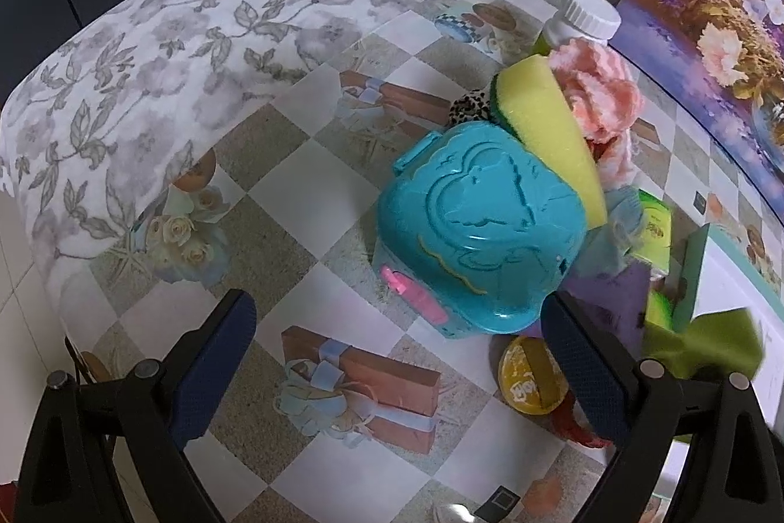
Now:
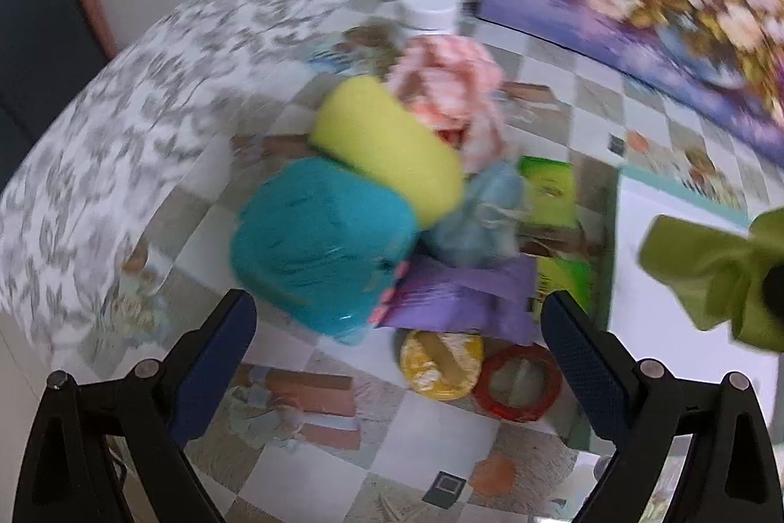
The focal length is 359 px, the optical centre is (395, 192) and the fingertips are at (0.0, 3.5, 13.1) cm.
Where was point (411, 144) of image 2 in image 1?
[575, 143]
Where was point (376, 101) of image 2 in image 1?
[553, 89]
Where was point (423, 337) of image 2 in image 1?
[528, 345]
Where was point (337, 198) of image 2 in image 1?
[525, 178]
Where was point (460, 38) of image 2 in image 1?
[617, 56]
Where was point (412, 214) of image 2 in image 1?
[585, 216]
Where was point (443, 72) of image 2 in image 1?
[598, 82]
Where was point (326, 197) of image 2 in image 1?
[516, 174]
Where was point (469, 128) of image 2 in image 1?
[612, 145]
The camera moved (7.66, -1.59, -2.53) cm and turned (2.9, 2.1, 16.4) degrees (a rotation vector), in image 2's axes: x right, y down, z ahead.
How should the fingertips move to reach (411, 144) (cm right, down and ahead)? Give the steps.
Same point in image 1: (575, 143)
Lens distortion: too large to triangulate
Depth: about 20.7 cm
Right of the camera = (x - centre x) * depth / focal length = (411 - 395) * 20.7 / 359 = 0.9 cm
Down from the camera = (y - centre y) * depth / focal length = (144 - 192) * 20.7 / 359 = -2.8 cm
From the fingertips = (right, down, depth) - fingertips = (0.9, -2.8, 20.7) - (0.0, 3.5, 13.1) = (0.9, -6.3, 7.6) cm
Between the fingers? no
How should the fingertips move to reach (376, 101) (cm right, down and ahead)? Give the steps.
Same point in image 1: (553, 89)
Lens distortion: too large to triangulate
Depth: about 21.1 cm
Right of the camera: about -1.2 cm
Down from the camera: about -5.5 cm
From the fingertips = (right, down, depth) - fingertips = (-1.2, -5.5, 21.1) - (0.0, 3.5, 13.1) = (-1.2, -9.0, 8.0) cm
Between the fingers? no
